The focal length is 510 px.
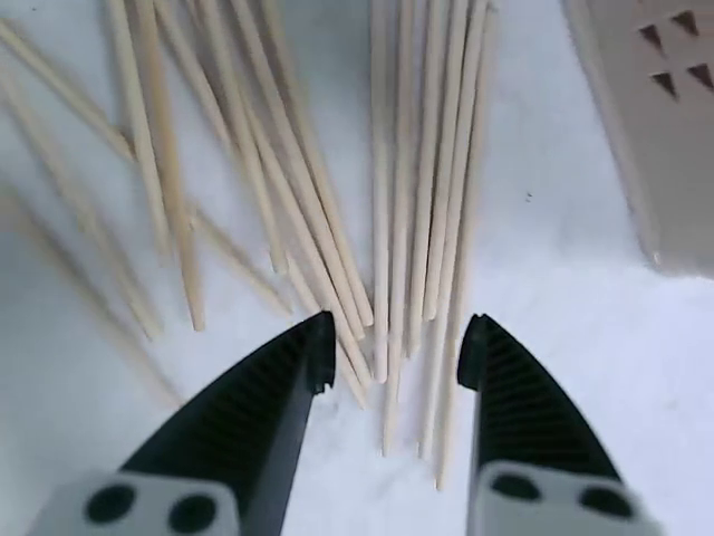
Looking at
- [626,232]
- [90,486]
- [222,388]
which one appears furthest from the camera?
[626,232]

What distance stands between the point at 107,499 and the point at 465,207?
6.37 inches

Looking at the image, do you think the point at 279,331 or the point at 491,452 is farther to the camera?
the point at 279,331

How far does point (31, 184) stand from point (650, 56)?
0.701 ft

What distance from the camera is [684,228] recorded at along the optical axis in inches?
7.42

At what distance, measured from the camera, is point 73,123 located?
17.8 cm

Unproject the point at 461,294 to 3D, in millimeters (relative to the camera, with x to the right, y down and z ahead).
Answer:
(45, 14, 208)

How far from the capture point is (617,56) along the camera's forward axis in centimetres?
17.8

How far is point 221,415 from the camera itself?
0.096m

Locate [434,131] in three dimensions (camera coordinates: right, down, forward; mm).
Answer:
(32, -49, 192)

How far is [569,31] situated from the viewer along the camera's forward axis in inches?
7.58

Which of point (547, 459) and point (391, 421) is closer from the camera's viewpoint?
point (547, 459)

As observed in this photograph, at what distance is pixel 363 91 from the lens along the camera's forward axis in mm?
189

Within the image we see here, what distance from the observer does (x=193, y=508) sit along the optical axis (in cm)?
7.4

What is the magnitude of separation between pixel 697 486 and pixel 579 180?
16.5cm

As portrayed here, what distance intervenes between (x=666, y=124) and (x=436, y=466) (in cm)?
16.2

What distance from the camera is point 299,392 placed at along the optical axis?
0.111 m

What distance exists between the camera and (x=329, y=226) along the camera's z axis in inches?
7.72

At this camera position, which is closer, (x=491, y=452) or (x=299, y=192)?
(x=491, y=452)

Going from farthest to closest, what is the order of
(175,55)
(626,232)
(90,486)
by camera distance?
(626,232), (175,55), (90,486)

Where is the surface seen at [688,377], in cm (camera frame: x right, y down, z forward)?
(15.3, 5.3, 23.0)

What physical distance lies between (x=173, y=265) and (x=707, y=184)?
188 millimetres

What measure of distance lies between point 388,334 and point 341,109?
91 millimetres
